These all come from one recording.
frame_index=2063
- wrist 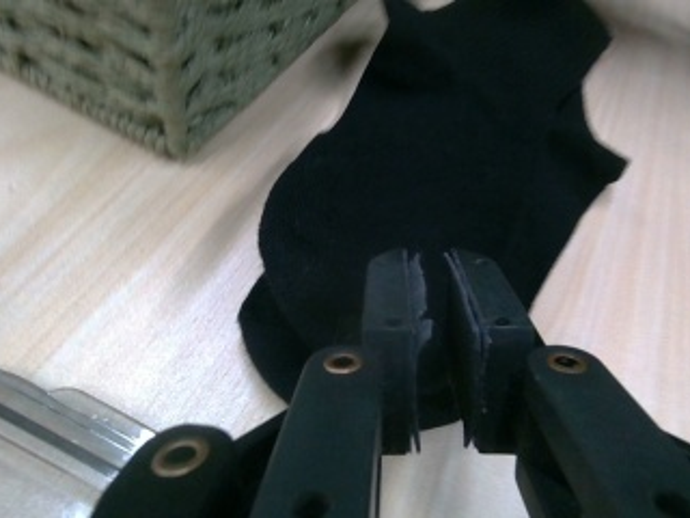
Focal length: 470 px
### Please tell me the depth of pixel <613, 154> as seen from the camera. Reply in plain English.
About 20.4 cm.

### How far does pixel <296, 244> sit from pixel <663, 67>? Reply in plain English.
It's about 27.8 cm.

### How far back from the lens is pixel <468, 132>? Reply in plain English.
About 19.3 cm from the camera.

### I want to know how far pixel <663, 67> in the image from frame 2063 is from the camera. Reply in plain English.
I'd estimate 27.1 cm.

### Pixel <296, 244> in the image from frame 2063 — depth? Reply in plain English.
I'd say 12.8 cm.

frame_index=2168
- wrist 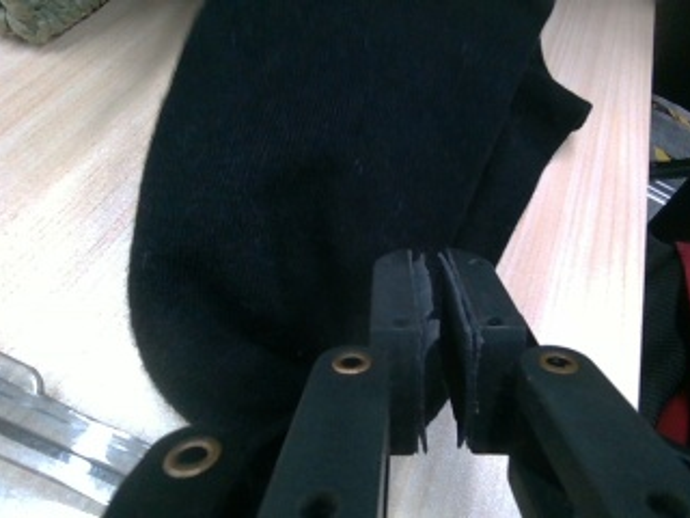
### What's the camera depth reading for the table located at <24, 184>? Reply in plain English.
Maybe 12.0 cm.

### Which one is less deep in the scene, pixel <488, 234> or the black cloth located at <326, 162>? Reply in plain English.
The black cloth located at <326, 162> is closer to the camera.

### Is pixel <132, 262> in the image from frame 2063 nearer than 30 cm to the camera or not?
Yes.

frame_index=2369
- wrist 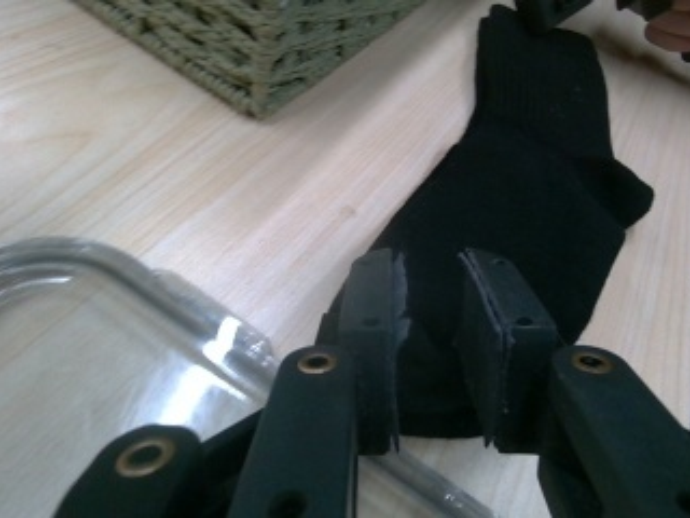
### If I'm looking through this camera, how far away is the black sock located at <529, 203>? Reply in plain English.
Close to 18.8 cm.

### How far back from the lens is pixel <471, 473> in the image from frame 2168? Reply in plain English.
Depth: 11.2 cm.

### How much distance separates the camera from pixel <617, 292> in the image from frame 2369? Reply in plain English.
Approximately 19.0 cm.

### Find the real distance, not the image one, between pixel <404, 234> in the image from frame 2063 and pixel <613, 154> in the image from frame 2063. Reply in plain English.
My estimate is 13.0 cm.

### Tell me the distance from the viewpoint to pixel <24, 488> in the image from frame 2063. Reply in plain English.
Looks like 10.7 cm.

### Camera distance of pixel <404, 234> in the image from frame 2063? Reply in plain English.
Looks like 13.9 cm.

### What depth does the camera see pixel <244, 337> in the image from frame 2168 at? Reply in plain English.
9.5 cm from the camera.

